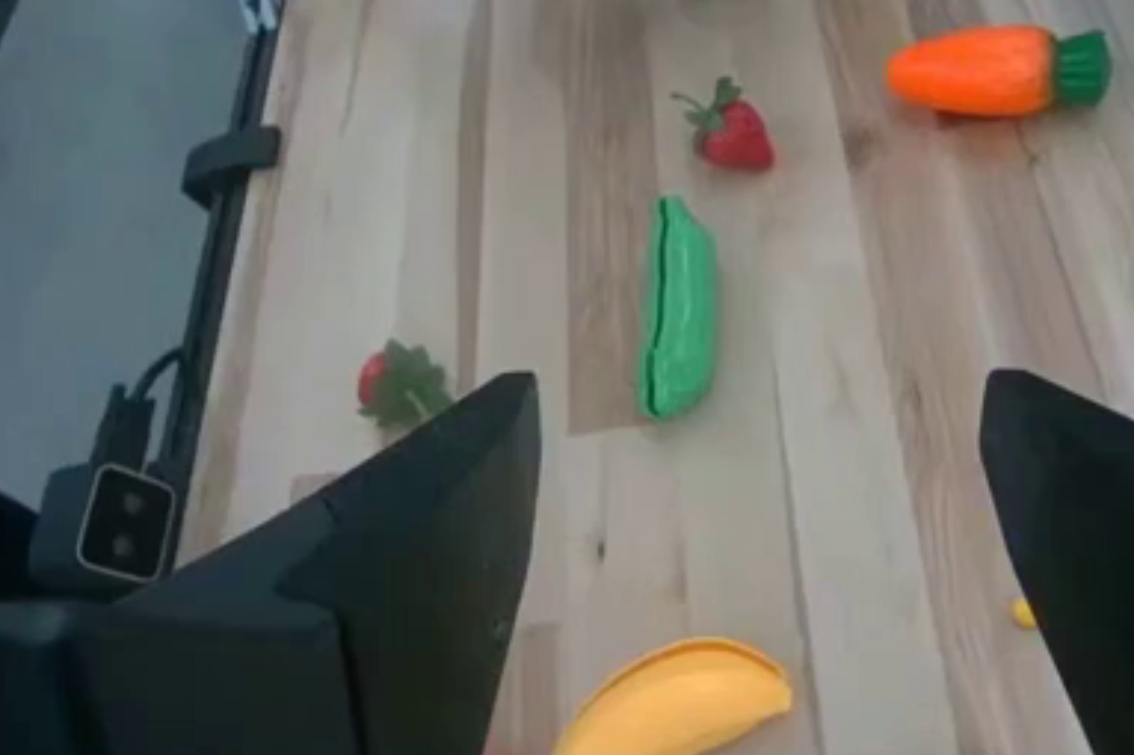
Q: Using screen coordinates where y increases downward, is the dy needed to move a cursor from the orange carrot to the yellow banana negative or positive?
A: positive
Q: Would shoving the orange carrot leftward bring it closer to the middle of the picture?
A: yes
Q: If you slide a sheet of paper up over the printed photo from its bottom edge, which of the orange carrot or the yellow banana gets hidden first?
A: the yellow banana
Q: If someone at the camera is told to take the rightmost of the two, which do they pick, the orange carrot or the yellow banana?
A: the orange carrot
